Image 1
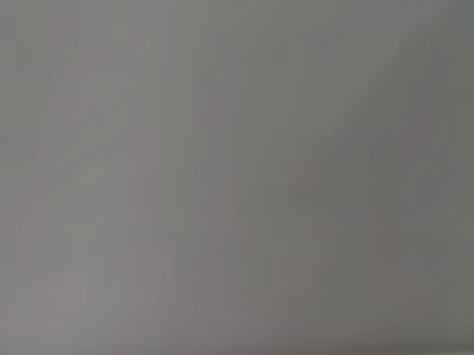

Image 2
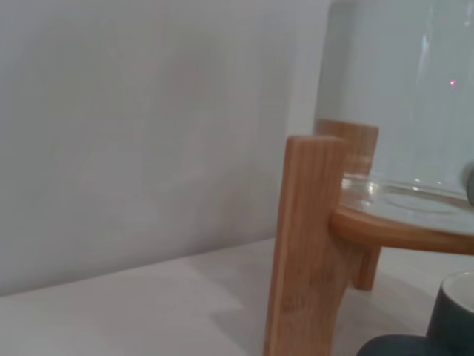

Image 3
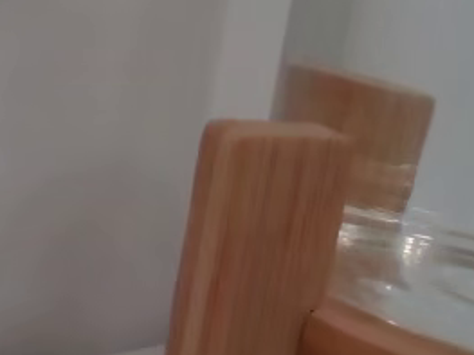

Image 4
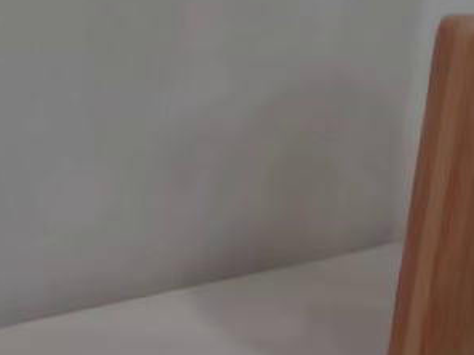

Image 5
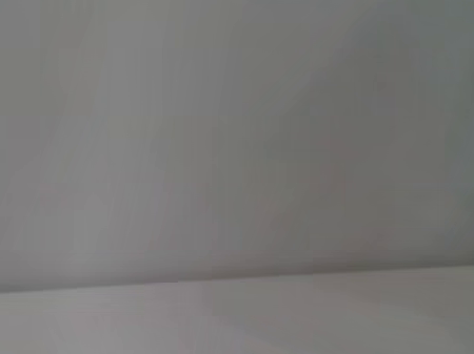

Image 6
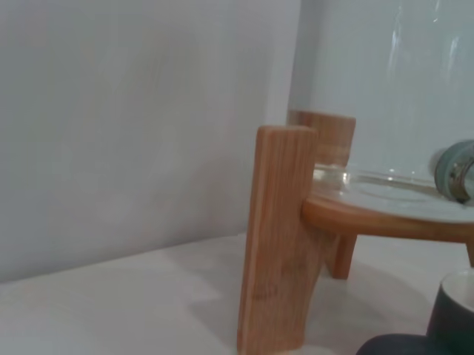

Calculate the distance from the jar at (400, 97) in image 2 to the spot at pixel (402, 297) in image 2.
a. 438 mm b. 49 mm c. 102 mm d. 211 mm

d

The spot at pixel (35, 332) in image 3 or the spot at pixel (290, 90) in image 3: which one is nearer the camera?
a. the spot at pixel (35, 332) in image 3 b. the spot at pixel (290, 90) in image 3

b

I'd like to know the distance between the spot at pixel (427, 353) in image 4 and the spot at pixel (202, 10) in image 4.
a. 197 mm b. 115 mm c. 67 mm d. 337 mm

a

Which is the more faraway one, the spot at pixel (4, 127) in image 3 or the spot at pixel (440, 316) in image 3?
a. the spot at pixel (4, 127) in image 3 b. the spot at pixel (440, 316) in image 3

a

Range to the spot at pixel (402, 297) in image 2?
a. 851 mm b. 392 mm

b

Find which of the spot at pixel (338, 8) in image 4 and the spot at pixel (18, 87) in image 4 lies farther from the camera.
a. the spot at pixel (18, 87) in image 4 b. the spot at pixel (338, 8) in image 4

b

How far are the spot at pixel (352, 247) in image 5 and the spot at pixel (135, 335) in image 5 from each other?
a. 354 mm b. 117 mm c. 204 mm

c

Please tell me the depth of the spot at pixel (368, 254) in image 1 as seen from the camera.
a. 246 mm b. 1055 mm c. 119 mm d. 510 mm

d

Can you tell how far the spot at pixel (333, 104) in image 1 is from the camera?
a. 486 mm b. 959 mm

a

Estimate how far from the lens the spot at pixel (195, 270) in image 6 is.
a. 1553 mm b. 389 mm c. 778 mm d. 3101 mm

b

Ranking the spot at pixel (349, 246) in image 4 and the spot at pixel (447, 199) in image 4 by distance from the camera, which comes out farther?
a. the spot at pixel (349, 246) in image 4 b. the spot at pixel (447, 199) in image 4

a

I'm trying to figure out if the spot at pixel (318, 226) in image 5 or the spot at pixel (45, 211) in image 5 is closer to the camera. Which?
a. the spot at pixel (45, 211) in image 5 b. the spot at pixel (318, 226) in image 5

a

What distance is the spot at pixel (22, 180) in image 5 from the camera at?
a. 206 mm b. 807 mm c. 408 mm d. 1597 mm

c

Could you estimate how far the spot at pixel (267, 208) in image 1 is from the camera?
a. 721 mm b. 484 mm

b

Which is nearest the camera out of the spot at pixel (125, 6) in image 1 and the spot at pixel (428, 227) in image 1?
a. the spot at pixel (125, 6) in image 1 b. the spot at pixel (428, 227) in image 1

a

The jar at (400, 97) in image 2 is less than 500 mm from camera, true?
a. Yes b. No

a

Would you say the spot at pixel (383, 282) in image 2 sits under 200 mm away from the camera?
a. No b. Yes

a

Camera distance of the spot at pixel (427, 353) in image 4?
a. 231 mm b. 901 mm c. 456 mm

a

